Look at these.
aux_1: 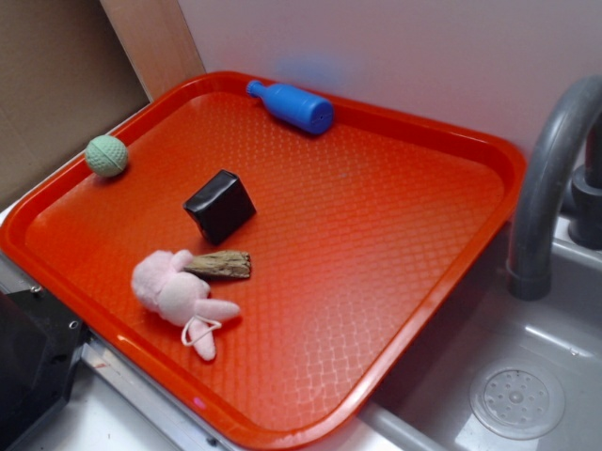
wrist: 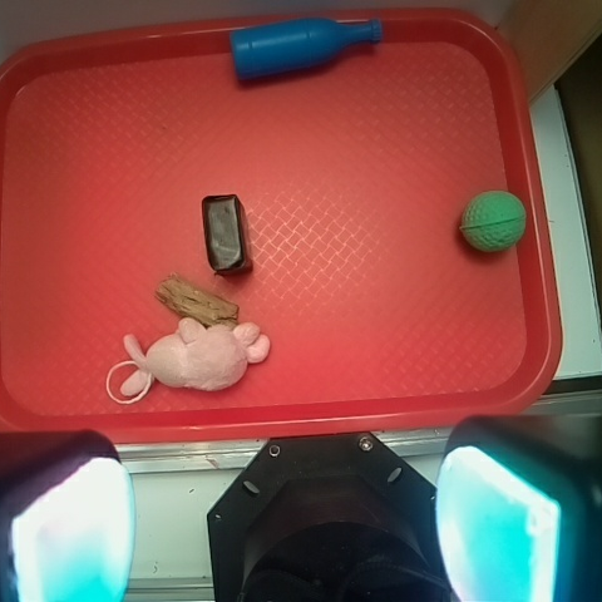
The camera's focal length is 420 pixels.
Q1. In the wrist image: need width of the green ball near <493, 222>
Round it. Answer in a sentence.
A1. The width of the green ball near <493, 222> is 0.04 m.

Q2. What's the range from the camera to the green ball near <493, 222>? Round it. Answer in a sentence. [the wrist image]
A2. The green ball near <493, 222> is at a depth of 0.27 m.

